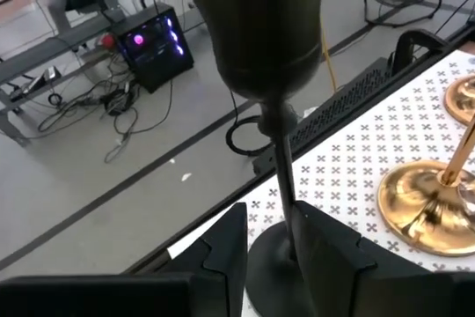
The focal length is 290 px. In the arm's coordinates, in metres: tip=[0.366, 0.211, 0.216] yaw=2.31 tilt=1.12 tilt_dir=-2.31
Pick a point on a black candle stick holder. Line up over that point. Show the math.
Black candle stick holder: pixel (266, 53)
Where the gripper would land: (267, 211)
Offset right in the image ≈ 0.008 m
Offset up in the image ≈ -0.003 m
Image right, in the arm's axes = (cos(yaw), sin(yaw)) = (cos(2.31), sin(2.31)) = (-0.674, 0.739)
Image up, in the arm's axes = (-sin(yaw), cos(yaw)) = (-0.739, -0.674)
Move = offset right · image right + offset up · image up = 0.008 · (-0.674, 0.739) + (-0.003) · (-0.739, -0.674) = (-0.003, 0.008) m
Goal = tip + move = (0.366, 0.211) + (-0.003, 0.008) = (0.363, 0.219) m
Length of the move = √((-0.003)² + 0.008²) = 0.009 m
Lined up to begin with (within 0.02 m)? 0.009 < 0.02, so yes
